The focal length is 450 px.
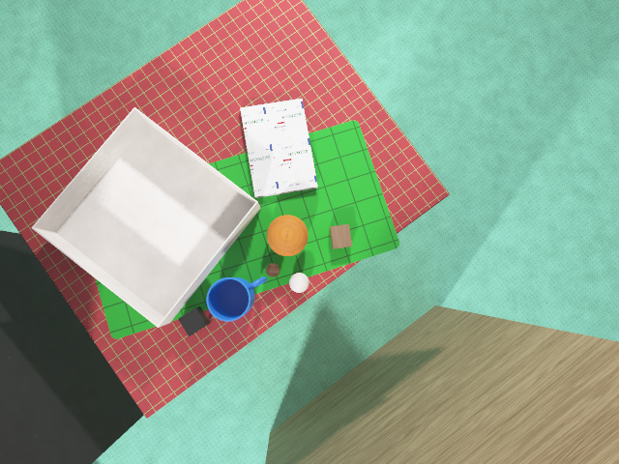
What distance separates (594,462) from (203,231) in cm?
73.4

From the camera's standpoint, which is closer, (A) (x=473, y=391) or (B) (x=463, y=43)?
(A) (x=473, y=391)

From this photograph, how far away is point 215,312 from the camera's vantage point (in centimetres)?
82.2

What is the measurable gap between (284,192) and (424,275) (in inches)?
38.48

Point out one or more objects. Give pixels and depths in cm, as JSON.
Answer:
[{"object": "book", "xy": [279, 148], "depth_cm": 92.6}, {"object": "mug", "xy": [231, 298], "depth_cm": 90.2}, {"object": "cube", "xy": [193, 321], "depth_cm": 86.0}, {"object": "ball", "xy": [299, 282], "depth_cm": 87.5}]

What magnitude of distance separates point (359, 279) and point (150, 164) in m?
1.01

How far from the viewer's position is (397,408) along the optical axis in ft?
3.62

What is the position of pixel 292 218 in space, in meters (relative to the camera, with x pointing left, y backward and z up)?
(0.033, -0.863, 0.025)

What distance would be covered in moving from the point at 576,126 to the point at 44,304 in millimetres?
1989

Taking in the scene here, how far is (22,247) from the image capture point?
1.24 meters

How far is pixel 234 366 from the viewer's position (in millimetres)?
1673

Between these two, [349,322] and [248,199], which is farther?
[349,322]

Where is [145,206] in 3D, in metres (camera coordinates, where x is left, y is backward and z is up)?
(0.335, -0.915, 0.052)

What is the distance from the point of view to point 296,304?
910 millimetres

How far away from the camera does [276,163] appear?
3.027ft

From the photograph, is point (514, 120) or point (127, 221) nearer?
point (127, 221)

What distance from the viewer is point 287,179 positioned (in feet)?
3.02

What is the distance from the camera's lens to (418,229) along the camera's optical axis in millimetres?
1752
